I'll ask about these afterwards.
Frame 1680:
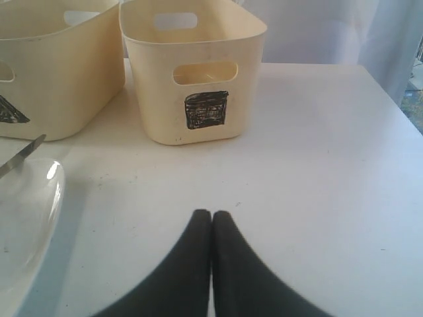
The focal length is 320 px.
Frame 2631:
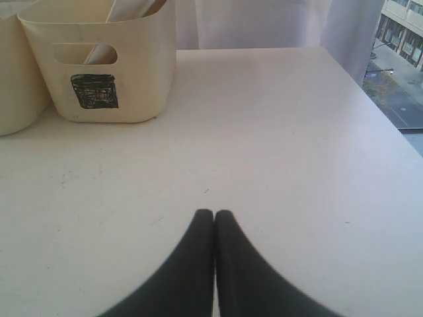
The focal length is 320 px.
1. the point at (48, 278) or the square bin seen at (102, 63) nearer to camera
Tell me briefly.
The point at (48, 278), by the look of it.
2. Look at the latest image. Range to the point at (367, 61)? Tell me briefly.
Maybe 79.2 cm.
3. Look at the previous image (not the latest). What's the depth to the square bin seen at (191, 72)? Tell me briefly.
Its depth is about 62.6 cm.
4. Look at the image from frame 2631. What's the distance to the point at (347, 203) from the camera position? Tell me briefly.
The depth is 35.3 cm.
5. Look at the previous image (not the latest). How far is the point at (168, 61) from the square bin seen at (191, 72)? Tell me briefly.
Just about 26.2 cm.
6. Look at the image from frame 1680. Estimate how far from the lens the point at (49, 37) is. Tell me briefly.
About 37.1 cm from the camera.
